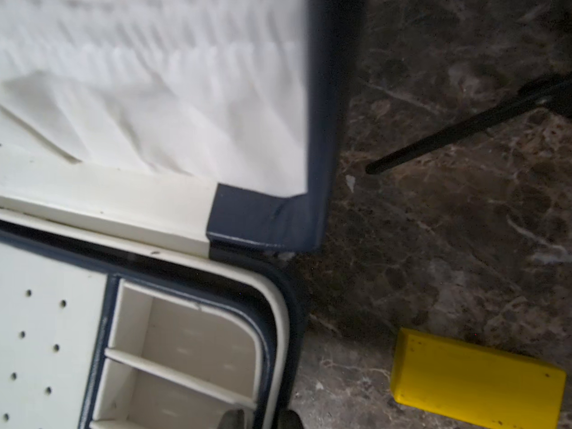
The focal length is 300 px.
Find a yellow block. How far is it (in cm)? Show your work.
Position in the image: (484, 386)
Edge pixels: (468, 421), (486, 347)
Size in pixels = √((486 - 468)² + (421 - 347)²) = 76 px
True size ≈ 3.0 cm
Distance from the camera = focal length × true size / size in pixels = 300 × 3.0 / 76 = 11.8 cm
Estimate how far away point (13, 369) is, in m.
0.116
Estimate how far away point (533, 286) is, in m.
0.135
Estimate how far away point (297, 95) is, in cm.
4.8
